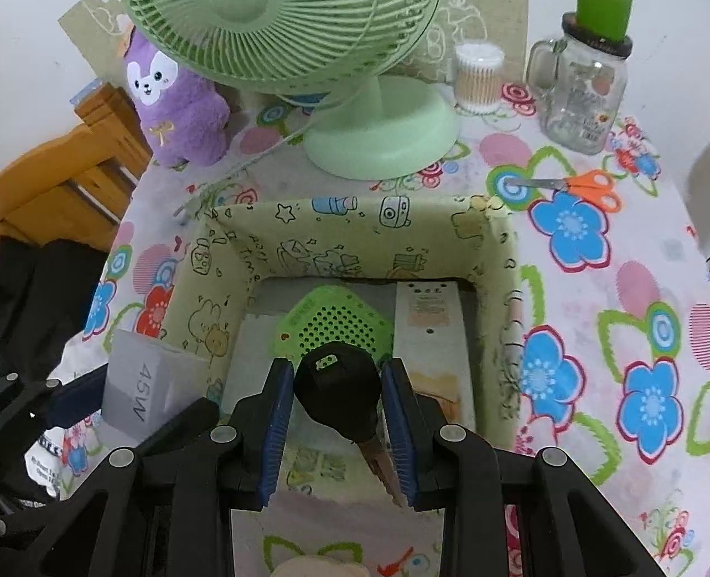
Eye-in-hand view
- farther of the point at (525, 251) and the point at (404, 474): The point at (525, 251).
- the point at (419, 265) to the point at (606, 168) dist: 26.2 centimeters.
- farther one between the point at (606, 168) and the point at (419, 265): The point at (606, 168).
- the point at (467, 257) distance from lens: 21.0 centimeters.
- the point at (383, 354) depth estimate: 22.4 centimeters.
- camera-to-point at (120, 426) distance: 11.2 centimeters.
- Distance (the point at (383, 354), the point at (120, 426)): 16.3 centimeters.
